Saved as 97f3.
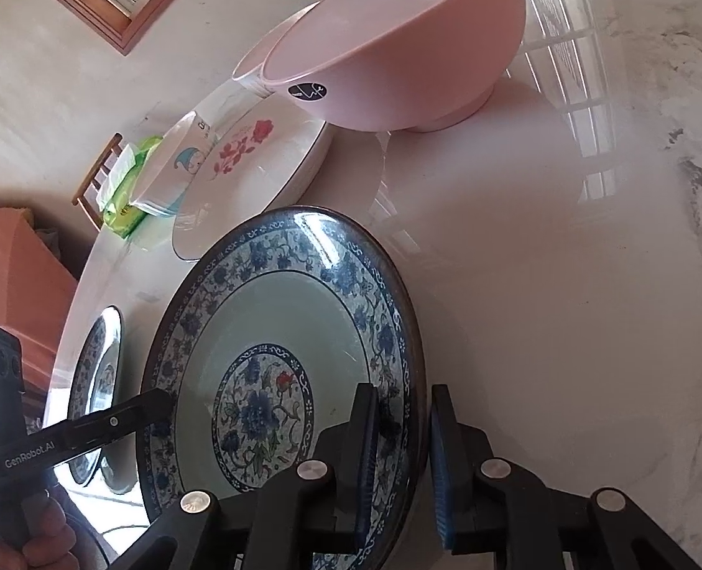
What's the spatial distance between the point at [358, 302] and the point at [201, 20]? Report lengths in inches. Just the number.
50.5

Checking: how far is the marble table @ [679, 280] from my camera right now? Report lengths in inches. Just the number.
3.8

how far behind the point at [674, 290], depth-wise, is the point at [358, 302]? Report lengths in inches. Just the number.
2.2

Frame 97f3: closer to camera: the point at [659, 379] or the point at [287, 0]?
point at [659, 379]

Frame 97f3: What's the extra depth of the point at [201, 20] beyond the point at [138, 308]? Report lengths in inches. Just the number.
23.2

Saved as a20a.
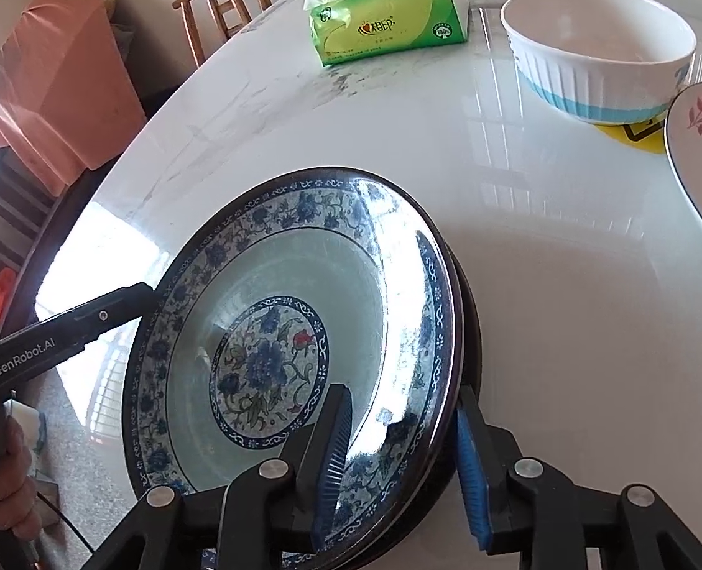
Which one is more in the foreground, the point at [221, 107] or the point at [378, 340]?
point at [378, 340]

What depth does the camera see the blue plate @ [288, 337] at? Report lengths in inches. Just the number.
7.1

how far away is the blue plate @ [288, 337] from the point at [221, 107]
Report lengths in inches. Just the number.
12.7

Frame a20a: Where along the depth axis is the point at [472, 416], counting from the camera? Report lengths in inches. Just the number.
3.9

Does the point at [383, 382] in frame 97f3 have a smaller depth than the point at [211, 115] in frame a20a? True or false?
True.

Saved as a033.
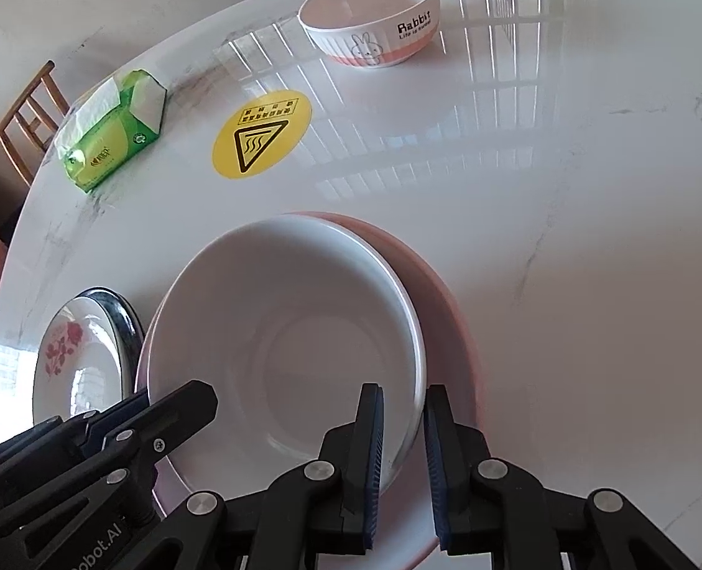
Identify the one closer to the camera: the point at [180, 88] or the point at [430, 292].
point at [430, 292]

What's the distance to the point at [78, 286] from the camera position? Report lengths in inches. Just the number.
13.5

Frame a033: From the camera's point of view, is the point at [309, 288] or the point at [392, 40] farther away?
point at [392, 40]

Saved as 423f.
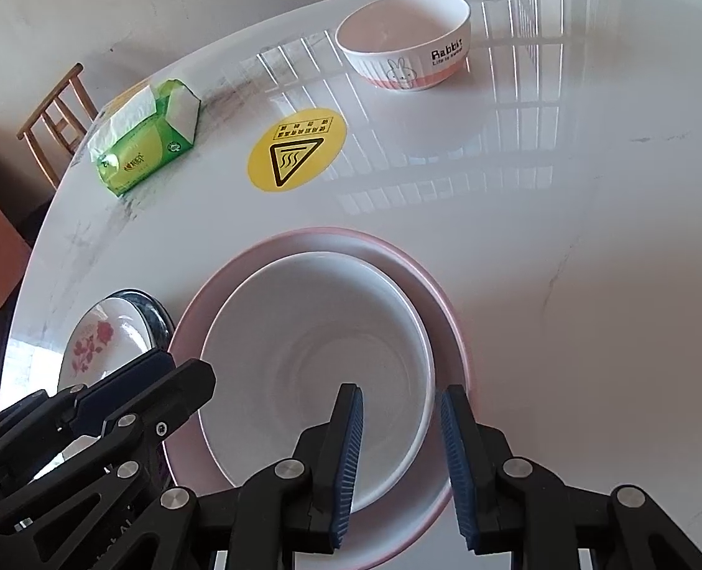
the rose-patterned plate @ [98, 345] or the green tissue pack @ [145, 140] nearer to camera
rose-patterned plate

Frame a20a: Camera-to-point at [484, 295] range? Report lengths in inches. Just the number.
6.5

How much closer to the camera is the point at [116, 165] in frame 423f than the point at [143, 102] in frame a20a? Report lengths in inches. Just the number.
66.9

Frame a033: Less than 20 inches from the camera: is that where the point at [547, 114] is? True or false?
True.

